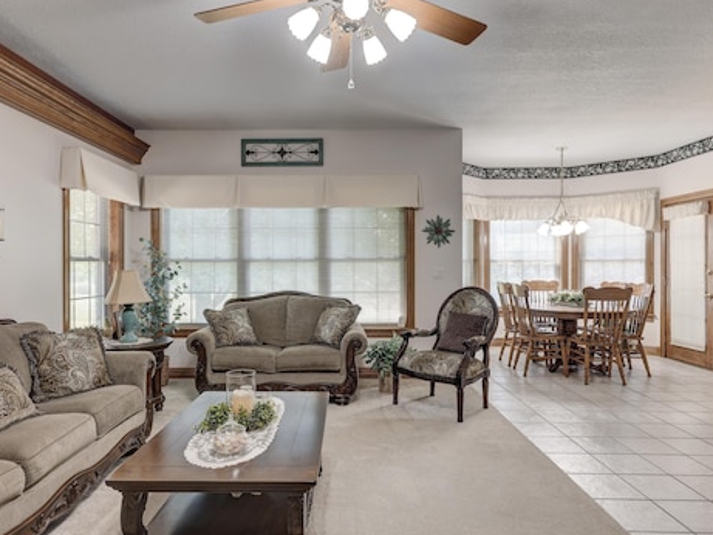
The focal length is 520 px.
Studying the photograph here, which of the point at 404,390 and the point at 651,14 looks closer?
the point at 651,14

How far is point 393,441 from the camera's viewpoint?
3623 millimetres

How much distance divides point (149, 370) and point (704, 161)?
6492mm

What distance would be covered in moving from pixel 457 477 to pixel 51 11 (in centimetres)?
354

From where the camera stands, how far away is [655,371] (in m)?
6.09

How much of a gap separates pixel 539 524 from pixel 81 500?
2335 mm

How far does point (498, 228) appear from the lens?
787 centimetres

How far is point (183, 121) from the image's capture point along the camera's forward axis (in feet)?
16.9

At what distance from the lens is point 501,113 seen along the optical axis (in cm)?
502

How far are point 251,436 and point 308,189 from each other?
3.49 meters

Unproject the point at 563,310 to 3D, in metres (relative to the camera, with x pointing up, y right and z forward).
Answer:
(-0.48, 2.31, 5.84)

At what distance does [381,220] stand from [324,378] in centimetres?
198

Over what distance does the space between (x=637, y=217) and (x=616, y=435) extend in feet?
13.9

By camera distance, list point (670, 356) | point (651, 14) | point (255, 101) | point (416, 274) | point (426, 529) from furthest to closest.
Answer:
point (670, 356) → point (416, 274) → point (255, 101) → point (651, 14) → point (426, 529)

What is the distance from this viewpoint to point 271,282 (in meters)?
5.61

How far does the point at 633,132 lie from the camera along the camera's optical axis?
5.81 meters

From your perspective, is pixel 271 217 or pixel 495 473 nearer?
pixel 495 473

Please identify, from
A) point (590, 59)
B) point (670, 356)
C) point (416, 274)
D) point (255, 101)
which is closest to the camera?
point (590, 59)

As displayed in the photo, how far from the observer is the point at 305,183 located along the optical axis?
17.8 feet

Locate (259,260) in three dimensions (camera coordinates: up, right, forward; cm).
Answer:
(8, -107, 560)

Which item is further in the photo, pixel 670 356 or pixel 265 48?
pixel 670 356

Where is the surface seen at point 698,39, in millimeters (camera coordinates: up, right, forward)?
(1470, 2198, 3410)

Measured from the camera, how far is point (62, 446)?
238cm
